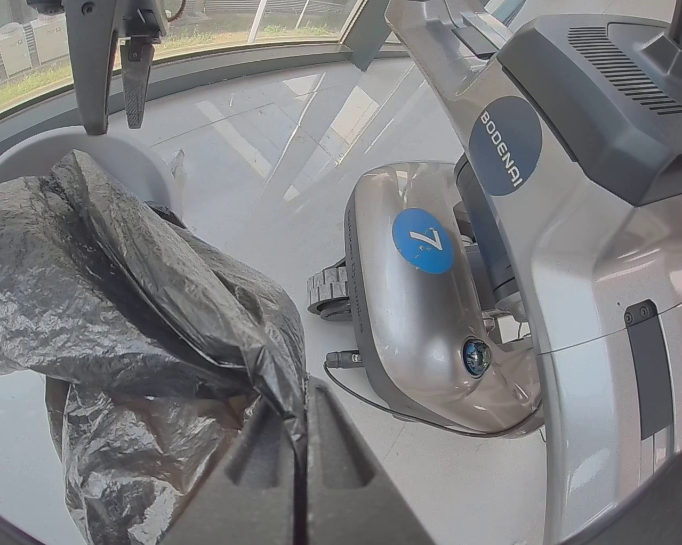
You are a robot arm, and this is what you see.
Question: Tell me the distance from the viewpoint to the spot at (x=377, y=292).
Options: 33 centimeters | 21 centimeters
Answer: 33 centimeters

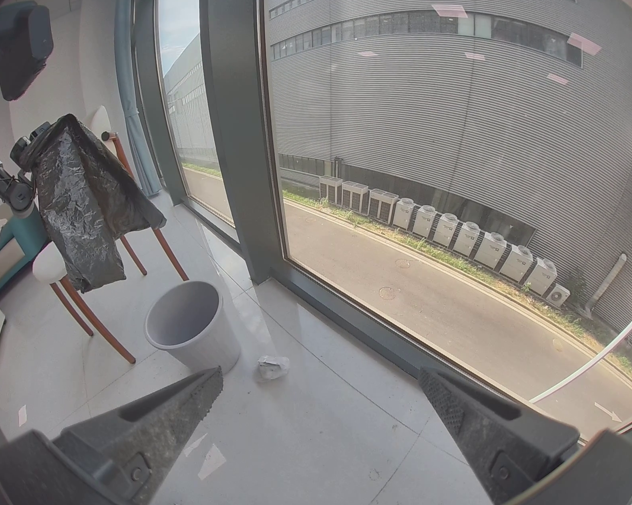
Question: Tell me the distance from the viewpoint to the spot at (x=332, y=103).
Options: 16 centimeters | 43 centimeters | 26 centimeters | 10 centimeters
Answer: 43 centimeters

